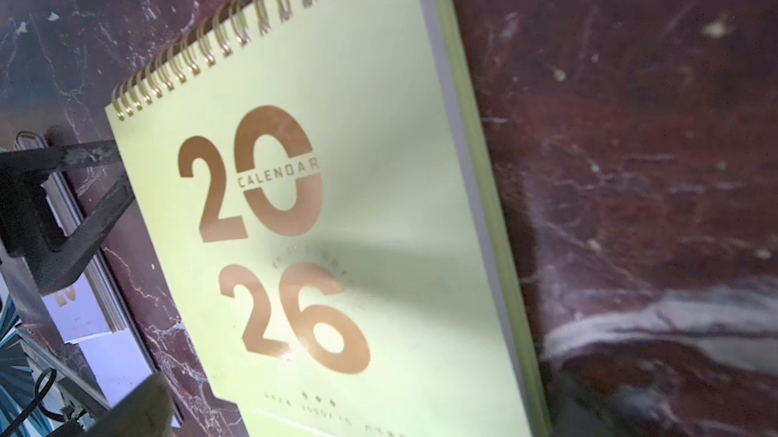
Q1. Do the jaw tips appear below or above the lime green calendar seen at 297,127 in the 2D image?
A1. Below.

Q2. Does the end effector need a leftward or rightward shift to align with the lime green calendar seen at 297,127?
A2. Left.

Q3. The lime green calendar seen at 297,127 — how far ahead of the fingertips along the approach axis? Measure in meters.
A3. 0.034 m.

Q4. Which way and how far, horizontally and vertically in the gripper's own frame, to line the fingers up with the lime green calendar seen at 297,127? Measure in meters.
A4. 0.017 m left and 0.053 m up.

